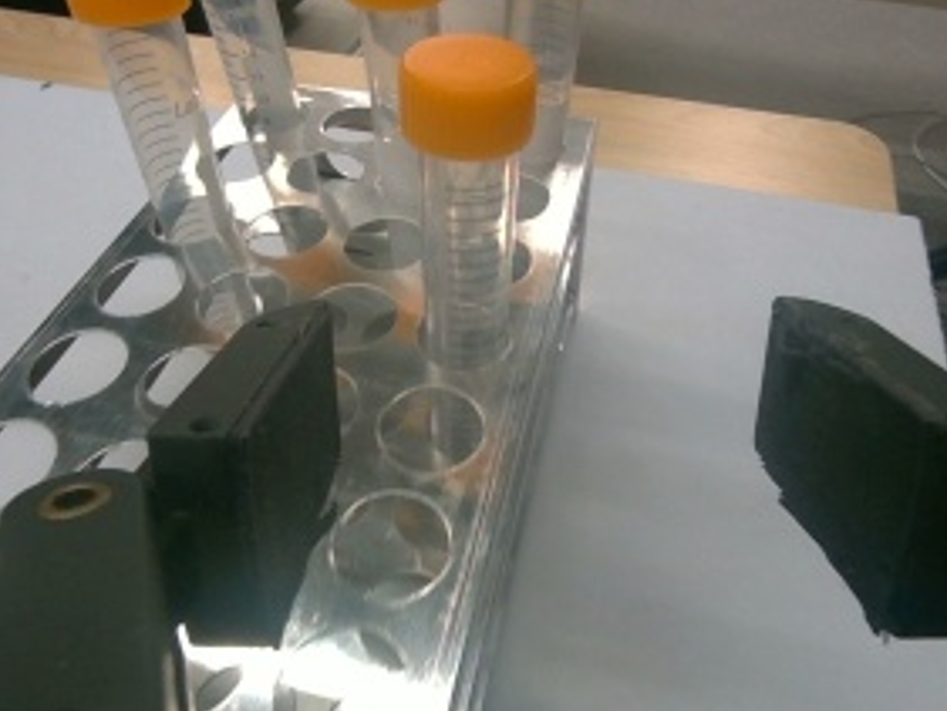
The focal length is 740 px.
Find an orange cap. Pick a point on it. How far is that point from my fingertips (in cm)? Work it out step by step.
Where the fingertips would meet: pixel (556, 403), depth ~ 11.2 cm
Orange cap: pixel (466, 72), depth ~ 10.7 cm
Ahead = object depth - fingertip depth = 10.7 - 11.2 = -0.5 cm
Right of the fingertips ~ -1.3 cm
Down from the fingertips ~ -4.9 cm
Distance = sqrt(ahead**2 + right**2 + down**2) = sqrt((-0.5)**2 + (-1.3)**2 + (-4.9)**2) = 5.1 cm
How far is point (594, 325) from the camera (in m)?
0.254
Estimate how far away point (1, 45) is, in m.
0.425
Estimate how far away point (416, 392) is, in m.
0.138
